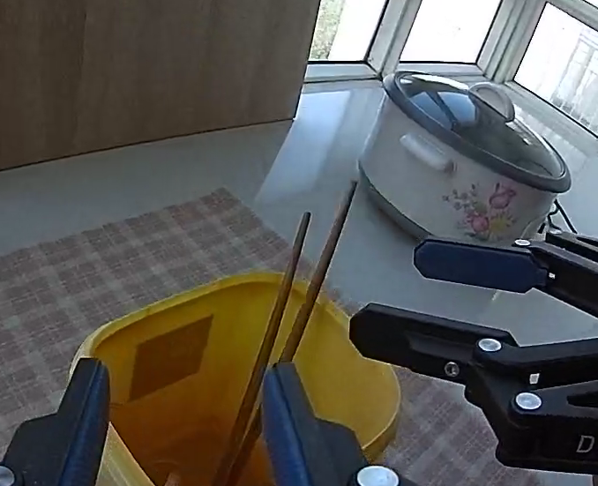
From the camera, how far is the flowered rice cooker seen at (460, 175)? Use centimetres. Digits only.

59

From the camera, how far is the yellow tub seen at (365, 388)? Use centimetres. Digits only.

28

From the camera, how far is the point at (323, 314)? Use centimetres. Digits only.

29

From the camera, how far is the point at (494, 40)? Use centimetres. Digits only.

165

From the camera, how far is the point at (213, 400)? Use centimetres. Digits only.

34

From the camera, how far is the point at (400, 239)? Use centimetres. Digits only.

67

